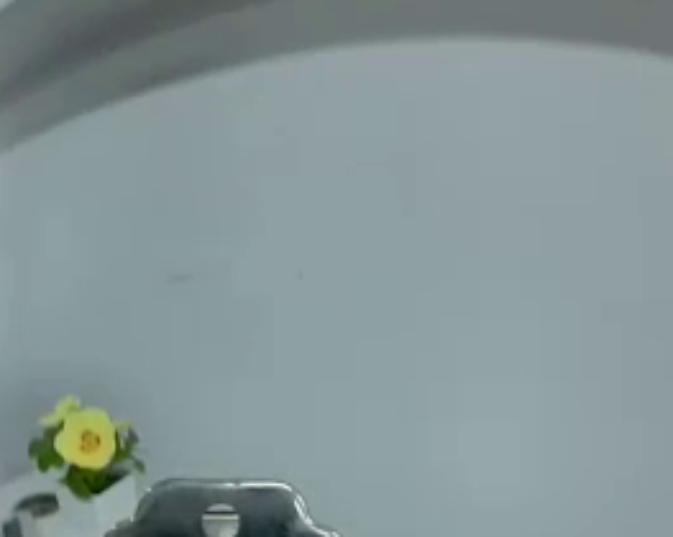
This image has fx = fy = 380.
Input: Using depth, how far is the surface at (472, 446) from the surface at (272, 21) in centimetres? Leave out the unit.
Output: 63.0
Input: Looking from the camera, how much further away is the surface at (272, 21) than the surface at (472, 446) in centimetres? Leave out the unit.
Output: 8.5
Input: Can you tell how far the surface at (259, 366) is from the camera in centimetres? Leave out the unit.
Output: 50.9
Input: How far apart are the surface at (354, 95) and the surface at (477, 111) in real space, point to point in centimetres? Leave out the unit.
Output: 15.0
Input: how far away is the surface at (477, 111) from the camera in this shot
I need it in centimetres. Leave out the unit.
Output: 48.2
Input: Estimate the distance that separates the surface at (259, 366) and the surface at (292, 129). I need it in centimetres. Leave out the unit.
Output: 32.3
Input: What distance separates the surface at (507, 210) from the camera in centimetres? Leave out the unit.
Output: 46.9
